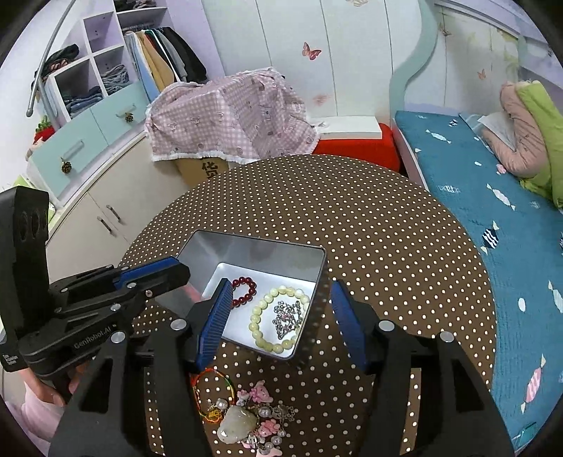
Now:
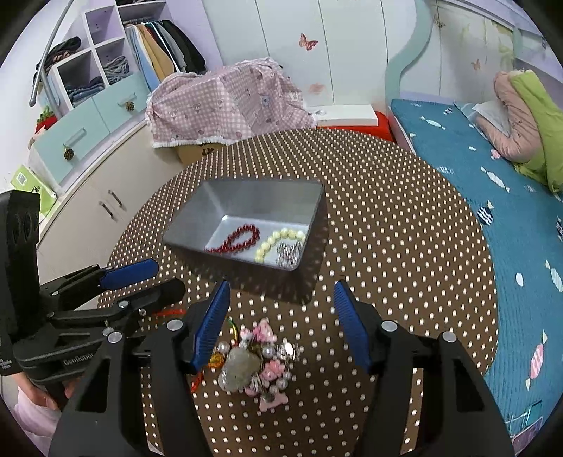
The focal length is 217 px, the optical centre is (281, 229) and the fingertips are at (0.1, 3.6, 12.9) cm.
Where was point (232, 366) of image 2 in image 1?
[229, 423]
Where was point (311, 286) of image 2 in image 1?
[309, 350]
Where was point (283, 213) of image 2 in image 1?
[282, 267]
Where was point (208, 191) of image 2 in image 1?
[201, 242]
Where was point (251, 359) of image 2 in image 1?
[248, 417]
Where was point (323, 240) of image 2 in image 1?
[323, 300]
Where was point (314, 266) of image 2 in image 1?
[312, 330]
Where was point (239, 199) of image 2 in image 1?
[235, 249]
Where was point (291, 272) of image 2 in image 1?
[288, 356]
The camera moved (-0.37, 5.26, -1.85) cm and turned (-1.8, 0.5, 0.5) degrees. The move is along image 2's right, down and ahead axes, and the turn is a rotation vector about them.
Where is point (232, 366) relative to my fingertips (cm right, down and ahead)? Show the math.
Match in image 1: (229, 423)
Lens distortion: too large to triangulate
Estimated depth ≈ 15.3 cm
Right of the camera ≈ -4.2 cm
Down from the camera ≈ 11.6 cm
From the fingertips = (right, down, depth) − fingertips = (-4.2, 11.6, 15.3) − (0.1, 3.6, 12.9) = (-4.3, 8.0, 2.4) cm
Would the fingertips close on that exact spot? no
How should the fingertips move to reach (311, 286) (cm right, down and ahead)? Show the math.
Match in image 1: (309, 350)
Lens distortion: too large to triangulate
Estimated depth ≈ 18.7 cm
Right of the camera ≈ 2.7 cm
Down from the camera ≈ 5.1 cm
From the fingertips = (right, down, depth) − fingertips = (2.7, 5.1, 18.7) − (0.1, 3.6, 12.9) = (2.6, 1.5, 5.8) cm
Would the fingertips close on that exact spot? no
